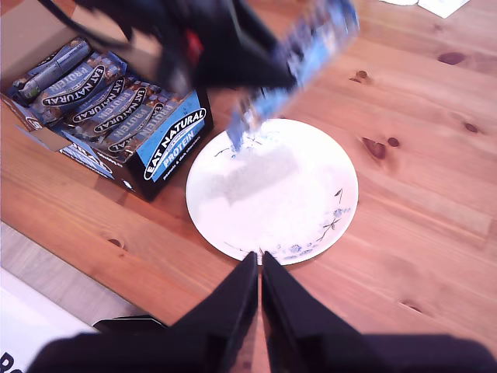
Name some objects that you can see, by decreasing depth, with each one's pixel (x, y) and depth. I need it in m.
1. protein bar box: [89, 105]; 0.467 m
2. white floral plate: [290, 193]; 0.421 m

